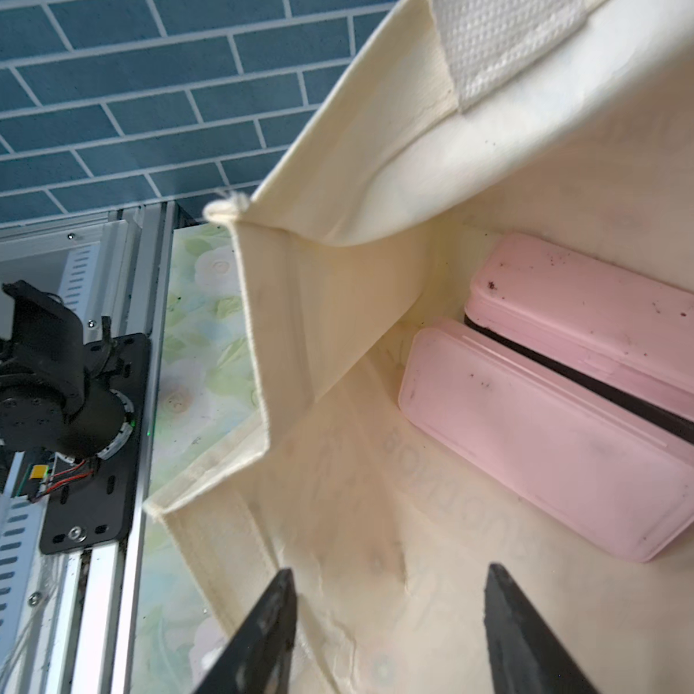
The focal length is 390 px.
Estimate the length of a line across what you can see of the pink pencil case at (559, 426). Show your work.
True size: about 8.4 cm
Edges: (522, 496), (580, 387)
Size in the image = sqrt((580 - 522)^2 + (496 - 387)^2) = 123 px
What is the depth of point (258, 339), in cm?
10.9
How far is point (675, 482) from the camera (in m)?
0.215
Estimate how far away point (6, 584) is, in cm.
32.1
